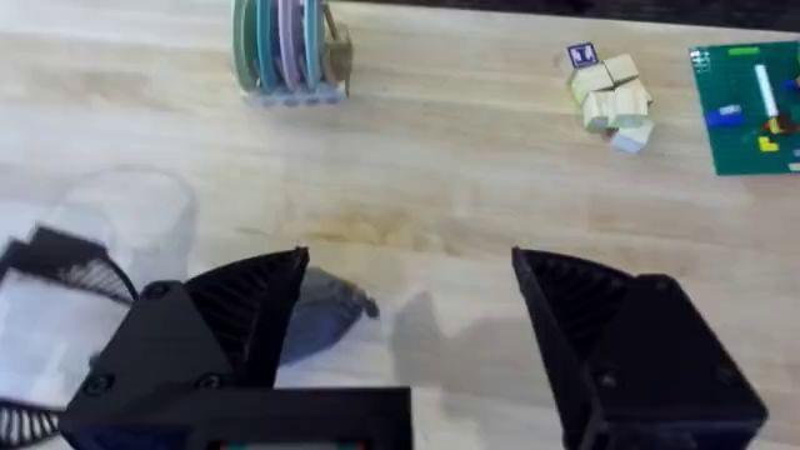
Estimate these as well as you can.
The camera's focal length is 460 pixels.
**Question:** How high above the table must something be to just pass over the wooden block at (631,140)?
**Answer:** Its top is 3.0 cm up.

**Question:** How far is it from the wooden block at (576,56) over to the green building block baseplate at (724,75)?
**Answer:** About 17.3 cm, straight-line.

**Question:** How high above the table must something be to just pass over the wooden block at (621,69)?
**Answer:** It reaches 3.3 cm.

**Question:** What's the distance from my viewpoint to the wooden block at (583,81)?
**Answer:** It's about 50.1 cm away.

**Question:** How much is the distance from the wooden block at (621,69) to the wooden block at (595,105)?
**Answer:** Looks like 5.4 cm.

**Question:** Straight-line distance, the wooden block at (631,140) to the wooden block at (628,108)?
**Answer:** They're about 4.2 cm apart.

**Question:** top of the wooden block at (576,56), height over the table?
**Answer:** It reaches 3.1 cm.

